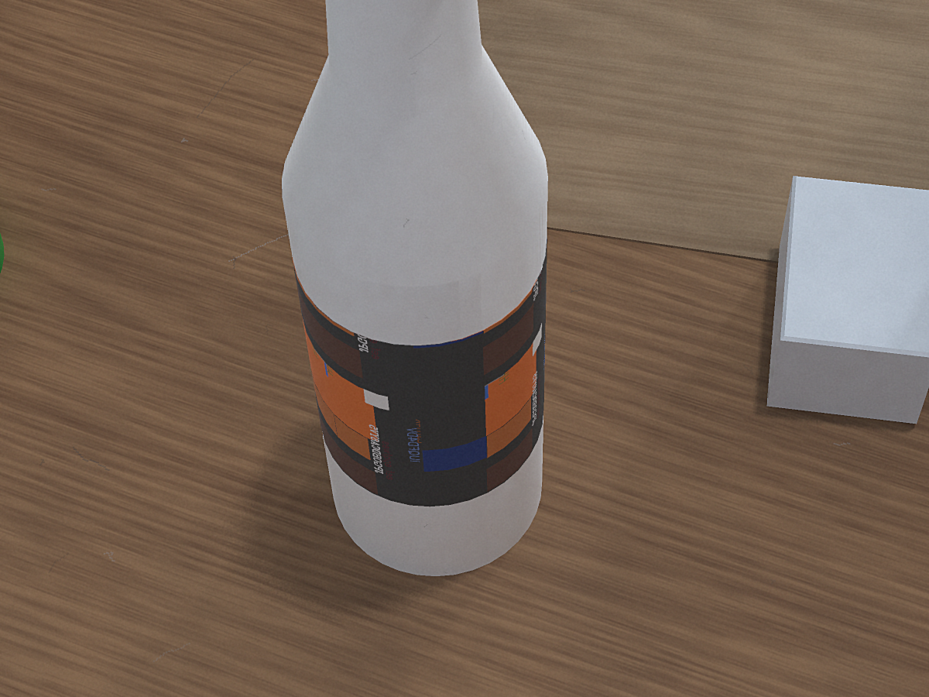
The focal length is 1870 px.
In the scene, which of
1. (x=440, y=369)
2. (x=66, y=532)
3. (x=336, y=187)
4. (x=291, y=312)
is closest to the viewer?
(x=336, y=187)

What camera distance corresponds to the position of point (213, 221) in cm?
59.0

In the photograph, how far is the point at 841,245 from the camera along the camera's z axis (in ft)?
1.746

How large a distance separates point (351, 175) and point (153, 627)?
0.176m

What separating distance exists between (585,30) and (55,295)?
0.197 metres

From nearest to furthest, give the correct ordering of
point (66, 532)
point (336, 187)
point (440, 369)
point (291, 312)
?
1. point (336, 187)
2. point (440, 369)
3. point (66, 532)
4. point (291, 312)

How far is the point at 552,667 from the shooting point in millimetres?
503

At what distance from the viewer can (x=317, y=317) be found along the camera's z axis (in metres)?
0.434

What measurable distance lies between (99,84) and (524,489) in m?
0.221

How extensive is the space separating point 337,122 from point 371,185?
0.049 ft

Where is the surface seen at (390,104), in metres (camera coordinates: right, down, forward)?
(-0.015, -0.049, 0.377)

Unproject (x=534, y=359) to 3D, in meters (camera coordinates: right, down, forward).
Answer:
(0.017, 0.003, 0.459)

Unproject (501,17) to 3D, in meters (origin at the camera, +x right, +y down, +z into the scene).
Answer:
(0.012, -0.112, 0.634)

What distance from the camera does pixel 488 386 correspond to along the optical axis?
446 millimetres

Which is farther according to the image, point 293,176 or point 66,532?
point 66,532

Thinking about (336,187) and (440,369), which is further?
(440,369)

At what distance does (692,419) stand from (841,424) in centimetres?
4.3

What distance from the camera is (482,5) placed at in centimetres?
63.7

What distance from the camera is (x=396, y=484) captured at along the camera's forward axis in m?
0.478

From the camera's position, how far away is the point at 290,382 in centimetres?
55.6

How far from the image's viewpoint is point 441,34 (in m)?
0.364

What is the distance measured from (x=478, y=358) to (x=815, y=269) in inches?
5.39

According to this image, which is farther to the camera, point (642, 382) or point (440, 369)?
point (642, 382)
